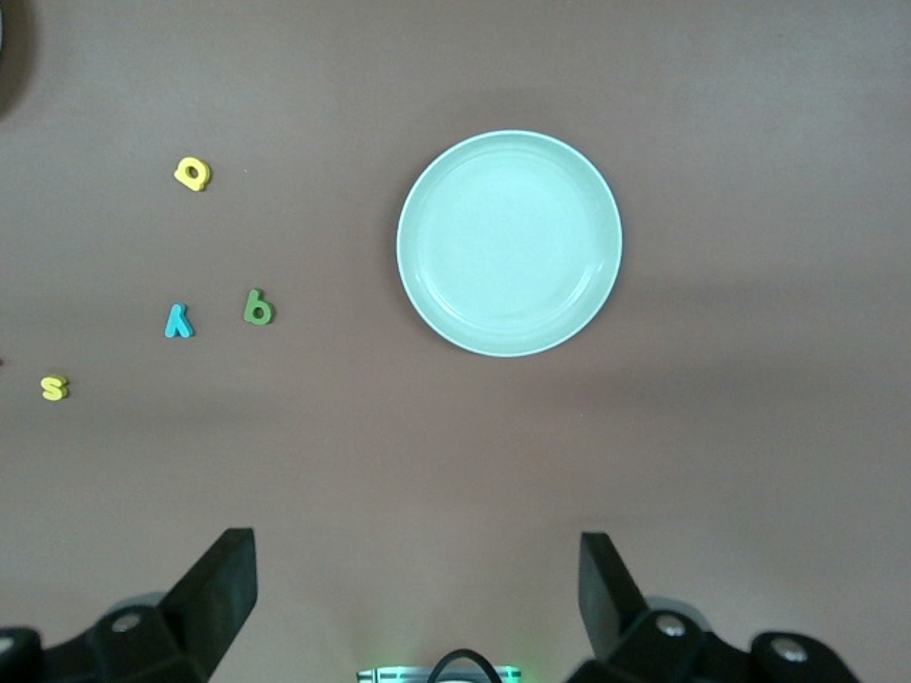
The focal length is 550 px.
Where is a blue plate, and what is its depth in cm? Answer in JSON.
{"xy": [510, 241], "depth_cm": 50.5}
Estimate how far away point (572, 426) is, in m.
0.564
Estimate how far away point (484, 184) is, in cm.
48.9
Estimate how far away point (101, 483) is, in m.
0.583
